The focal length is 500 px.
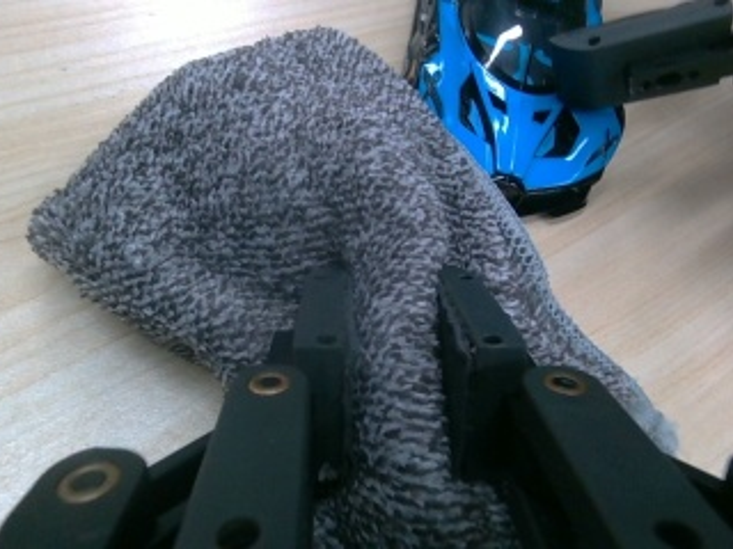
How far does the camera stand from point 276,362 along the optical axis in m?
0.078

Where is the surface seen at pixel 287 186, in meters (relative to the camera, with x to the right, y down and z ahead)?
(-0.014, -0.016, 0.090)

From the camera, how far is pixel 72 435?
0.100 metres

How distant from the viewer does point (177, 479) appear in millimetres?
63

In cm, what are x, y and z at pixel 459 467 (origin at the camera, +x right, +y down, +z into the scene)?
(1.3, 2.8, 7.3)

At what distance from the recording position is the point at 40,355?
4.14 inches

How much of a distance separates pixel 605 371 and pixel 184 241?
0.272 ft

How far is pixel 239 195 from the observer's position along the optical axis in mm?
89

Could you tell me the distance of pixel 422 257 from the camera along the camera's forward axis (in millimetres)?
89

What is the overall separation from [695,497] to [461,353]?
0.031 metres

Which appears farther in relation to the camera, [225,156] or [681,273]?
[681,273]

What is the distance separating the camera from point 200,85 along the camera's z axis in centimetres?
9.2

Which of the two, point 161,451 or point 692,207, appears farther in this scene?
point 692,207

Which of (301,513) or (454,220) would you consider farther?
(454,220)

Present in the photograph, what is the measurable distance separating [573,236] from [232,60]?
0.384 feet

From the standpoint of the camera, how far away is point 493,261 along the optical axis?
0.096 metres

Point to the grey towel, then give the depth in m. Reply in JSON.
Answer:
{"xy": [292, 195], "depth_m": 0.090}

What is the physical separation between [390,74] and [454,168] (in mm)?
26
